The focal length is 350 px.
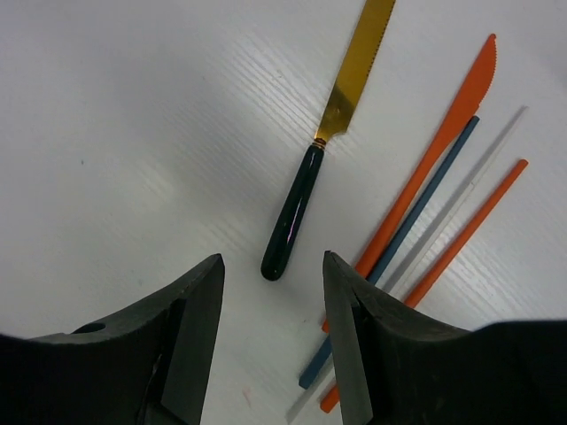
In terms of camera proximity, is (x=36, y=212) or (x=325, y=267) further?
(x=36, y=212)

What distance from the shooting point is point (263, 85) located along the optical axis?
0.197 metres

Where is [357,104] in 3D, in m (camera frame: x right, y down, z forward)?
(0.040, -0.061, 0.194)

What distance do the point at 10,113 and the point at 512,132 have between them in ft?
0.960

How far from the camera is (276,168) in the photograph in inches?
7.95

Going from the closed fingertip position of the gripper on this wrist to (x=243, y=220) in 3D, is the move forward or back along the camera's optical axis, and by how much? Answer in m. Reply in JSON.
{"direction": "forward", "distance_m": 0.058}

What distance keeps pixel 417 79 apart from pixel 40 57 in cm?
21.9

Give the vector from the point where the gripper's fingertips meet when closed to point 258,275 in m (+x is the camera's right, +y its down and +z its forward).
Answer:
(-0.011, 0.017, 0.061)

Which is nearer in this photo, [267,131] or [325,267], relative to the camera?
[325,267]

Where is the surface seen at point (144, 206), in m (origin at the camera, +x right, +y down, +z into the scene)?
(-0.085, -0.005, 0.211)

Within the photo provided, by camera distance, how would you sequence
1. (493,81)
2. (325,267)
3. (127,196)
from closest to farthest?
(325,267)
(493,81)
(127,196)

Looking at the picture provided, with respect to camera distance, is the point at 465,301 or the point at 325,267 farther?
the point at 465,301

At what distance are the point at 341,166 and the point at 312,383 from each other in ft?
0.440

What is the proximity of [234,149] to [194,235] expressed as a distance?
57 mm

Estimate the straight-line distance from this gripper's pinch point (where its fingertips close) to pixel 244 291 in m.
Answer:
0.072

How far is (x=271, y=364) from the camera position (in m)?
0.217

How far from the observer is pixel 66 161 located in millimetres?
211

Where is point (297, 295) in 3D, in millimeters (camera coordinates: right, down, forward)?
(7, 48, 210)

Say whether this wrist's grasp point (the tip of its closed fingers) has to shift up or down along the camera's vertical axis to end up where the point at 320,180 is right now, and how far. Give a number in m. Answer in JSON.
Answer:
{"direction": "up", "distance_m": 0.039}

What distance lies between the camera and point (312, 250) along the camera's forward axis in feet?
0.676

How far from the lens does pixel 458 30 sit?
18.6 centimetres

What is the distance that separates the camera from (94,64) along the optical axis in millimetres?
203

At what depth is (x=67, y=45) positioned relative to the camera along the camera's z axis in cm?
20.3

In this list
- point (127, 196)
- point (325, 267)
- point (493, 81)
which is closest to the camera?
point (325, 267)

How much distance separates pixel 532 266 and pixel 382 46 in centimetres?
15.0

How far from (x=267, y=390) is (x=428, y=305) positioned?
0.113 m

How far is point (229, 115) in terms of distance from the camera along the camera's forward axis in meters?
0.200
